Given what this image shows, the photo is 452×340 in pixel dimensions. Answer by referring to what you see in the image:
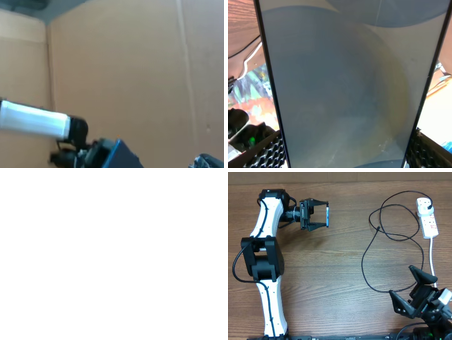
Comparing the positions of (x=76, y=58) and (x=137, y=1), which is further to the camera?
(x=76, y=58)

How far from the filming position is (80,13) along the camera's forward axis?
0.999 m

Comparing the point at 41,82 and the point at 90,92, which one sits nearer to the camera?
the point at 90,92

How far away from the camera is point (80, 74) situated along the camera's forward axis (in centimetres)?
99.7

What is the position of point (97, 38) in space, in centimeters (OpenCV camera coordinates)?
(-6.0, -18.6, 93.2)

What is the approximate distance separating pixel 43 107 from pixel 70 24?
0.434 m

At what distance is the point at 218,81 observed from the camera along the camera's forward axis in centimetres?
64.2

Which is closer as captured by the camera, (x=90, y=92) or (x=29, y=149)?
(x=90, y=92)

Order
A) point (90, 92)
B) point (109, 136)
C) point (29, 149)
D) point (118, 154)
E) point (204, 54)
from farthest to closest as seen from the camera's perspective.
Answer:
point (29, 149)
point (90, 92)
point (109, 136)
point (204, 54)
point (118, 154)

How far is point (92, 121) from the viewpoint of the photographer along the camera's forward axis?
0.953 metres

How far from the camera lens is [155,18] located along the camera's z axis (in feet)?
2.500

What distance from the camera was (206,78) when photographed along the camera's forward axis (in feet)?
2.170

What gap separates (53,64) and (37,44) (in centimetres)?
12.9

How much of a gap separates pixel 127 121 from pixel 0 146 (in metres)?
0.577

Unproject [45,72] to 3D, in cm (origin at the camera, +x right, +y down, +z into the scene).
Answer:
(-34.5, -6.1, 115.6)

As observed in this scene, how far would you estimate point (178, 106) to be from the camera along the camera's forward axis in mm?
713

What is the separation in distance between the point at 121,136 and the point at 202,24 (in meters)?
0.458

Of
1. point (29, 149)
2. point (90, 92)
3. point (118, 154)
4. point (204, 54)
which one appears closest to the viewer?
point (118, 154)

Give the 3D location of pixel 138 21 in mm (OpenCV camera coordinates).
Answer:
(88, -216, 804)

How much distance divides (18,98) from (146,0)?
27.77 inches

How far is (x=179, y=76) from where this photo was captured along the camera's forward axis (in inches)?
27.95

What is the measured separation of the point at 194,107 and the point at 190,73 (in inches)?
3.91

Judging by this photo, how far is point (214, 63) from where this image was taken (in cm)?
65.0
